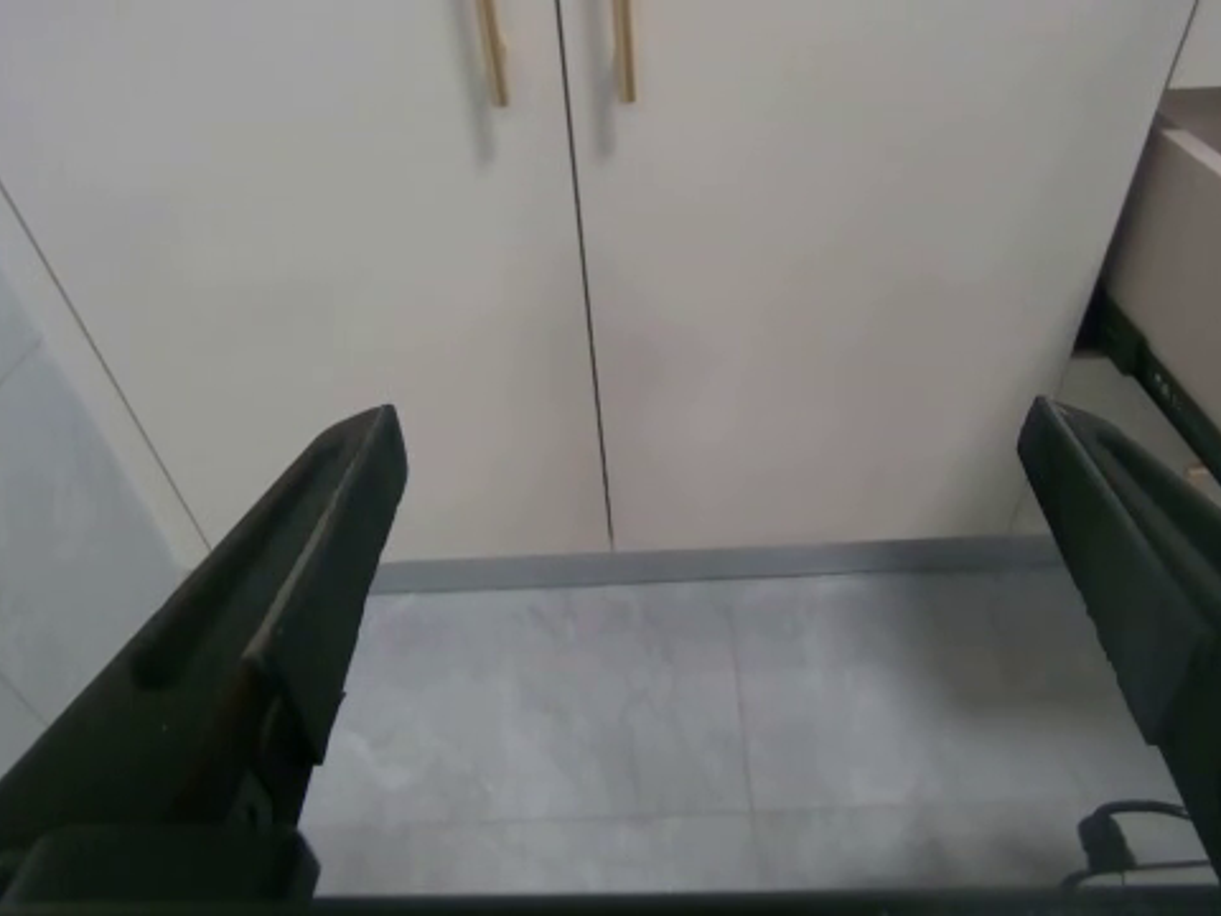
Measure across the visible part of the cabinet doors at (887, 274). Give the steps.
True size ≈ 39.7 cm
Endpoints: (586, 274), (1095, 274)
Apparent size = 1095 - 586 = 509 px
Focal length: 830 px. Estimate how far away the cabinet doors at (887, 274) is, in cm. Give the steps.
Depth = focal length · true size / apparent size = 830 · 39.7 / 509 = 64.7 cm
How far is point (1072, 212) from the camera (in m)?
0.611
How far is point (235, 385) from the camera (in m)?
0.661
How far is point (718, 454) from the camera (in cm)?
75.2
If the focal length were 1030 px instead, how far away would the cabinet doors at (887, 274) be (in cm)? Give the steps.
Depth = focal length · true size / apparent size = 1030 · 39.7 / 509 = 80.3 cm
